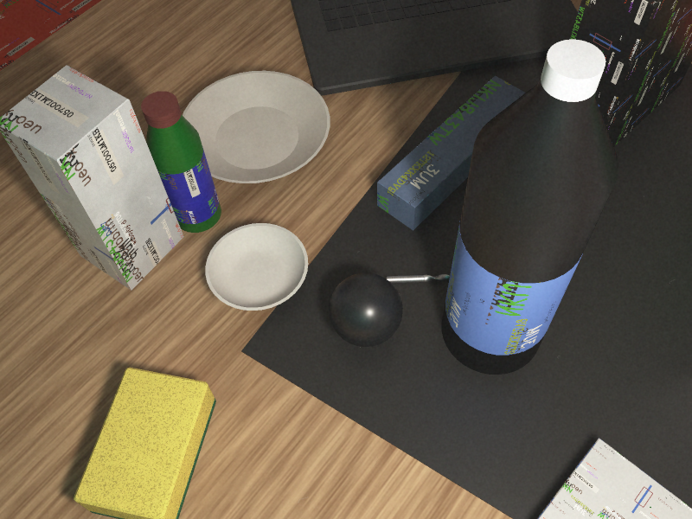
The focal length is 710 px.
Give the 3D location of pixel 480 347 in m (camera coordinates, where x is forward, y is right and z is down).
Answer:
(0.572, 0.109, 0.071)

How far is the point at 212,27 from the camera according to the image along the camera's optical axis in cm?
86.1

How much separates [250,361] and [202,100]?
30.7cm

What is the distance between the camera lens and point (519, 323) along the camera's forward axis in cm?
52.7

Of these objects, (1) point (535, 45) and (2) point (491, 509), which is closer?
(2) point (491, 509)

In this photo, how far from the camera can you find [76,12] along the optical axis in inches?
74.33

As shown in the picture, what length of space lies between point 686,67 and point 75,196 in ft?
2.06

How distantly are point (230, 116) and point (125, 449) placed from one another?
0.38 metres

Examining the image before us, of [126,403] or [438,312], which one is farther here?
[438,312]

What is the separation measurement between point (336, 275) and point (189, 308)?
0.14m

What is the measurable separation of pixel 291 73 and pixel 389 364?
0.38 m

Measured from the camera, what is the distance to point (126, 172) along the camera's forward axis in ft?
1.89

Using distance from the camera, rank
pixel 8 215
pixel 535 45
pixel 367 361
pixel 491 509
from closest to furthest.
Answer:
pixel 491 509 → pixel 367 361 → pixel 8 215 → pixel 535 45

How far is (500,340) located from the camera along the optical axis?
1.810 feet

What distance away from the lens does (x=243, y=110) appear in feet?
2.56

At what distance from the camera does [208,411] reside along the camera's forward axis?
584mm

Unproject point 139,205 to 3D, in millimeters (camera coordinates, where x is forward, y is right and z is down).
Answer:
(612, -179, -47)

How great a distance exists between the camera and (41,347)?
25.06 inches

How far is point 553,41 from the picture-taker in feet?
2.66

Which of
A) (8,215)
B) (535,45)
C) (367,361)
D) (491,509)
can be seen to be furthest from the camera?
(535,45)

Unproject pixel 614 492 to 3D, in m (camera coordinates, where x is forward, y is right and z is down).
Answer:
(0.527, 0.200, 0.174)

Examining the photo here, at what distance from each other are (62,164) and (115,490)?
24.3 centimetres

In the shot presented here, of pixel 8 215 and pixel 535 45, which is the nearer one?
pixel 8 215
